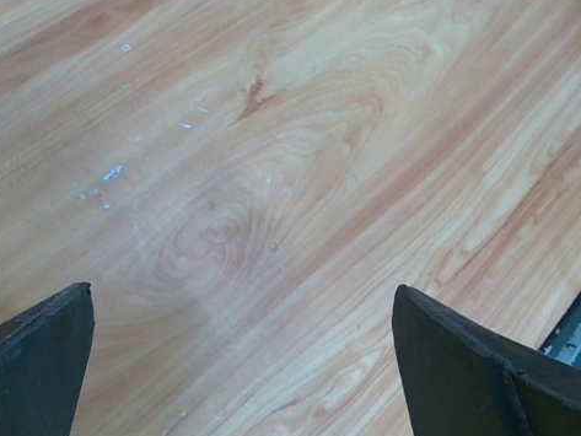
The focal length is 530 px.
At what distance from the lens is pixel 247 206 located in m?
0.234

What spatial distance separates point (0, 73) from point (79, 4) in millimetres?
44

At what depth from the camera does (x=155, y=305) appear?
0.208 metres

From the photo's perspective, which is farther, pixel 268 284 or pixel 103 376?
pixel 268 284

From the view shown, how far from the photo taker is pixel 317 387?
0.238 metres

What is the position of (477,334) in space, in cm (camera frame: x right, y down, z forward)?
(3.7, 2.4, 11.0)

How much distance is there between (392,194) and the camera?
27.3cm

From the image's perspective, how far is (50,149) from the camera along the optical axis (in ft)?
0.649

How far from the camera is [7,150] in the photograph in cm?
19.0

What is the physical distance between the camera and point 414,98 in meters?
0.288

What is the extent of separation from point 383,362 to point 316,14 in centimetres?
17.3

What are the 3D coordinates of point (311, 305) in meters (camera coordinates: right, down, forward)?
(0.009, 0.040, 0.242)

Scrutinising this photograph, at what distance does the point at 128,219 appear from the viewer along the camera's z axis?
20.8cm

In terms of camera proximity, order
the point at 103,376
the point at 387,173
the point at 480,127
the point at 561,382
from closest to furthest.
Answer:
the point at 561,382 → the point at 103,376 → the point at 387,173 → the point at 480,127

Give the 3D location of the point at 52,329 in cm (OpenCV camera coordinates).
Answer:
(-5.2, 2.5, 11.2)

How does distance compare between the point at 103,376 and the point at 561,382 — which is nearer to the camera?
the point at 561,382

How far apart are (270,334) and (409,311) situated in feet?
0.347

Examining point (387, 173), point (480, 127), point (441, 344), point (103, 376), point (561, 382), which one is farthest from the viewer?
point (480, 127)

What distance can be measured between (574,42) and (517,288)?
0.566 feet

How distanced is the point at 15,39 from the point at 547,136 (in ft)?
0.969

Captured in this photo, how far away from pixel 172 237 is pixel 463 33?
20.9cm

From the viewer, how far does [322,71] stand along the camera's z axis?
0.263m

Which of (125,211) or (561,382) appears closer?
(561,382)
